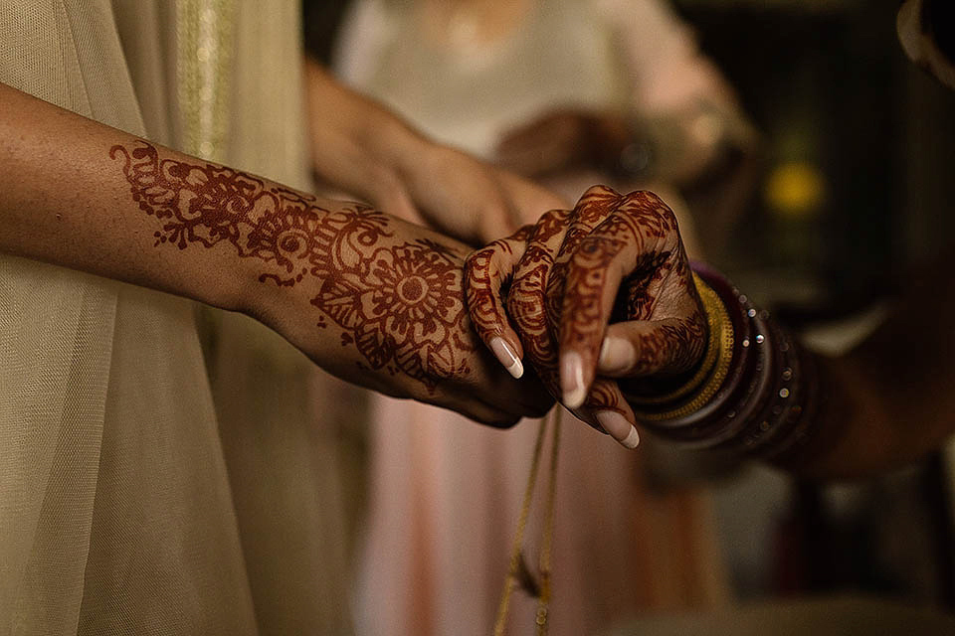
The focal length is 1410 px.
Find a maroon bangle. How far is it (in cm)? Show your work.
Pixel: (751, 387)
Edges: (745, 452), (761, 311)
Size in the image = √((761 − 745)² + (452 − 311)²) = 142 px
Actual size ≈ 6.2 cm
Depth = focal length × actual size ÷ size in the image = 1410 × 6.2 ÷ 142 = 61.6 cm
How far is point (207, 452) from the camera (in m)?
0.610
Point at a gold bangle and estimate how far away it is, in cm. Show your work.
Pixel: (716, 369)
Edges: (682, 416), (722, 302)
Size in the image = √((722 − 682)² + (416 − 302)²) = 121 px
Actual size ≈ 5.0 cm
Depth = focal length × actual size ÷ size in the image = 1410 × 5.0 ÷ 121 = 58.3 cm
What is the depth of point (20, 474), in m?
0.542
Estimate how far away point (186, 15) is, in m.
0.696
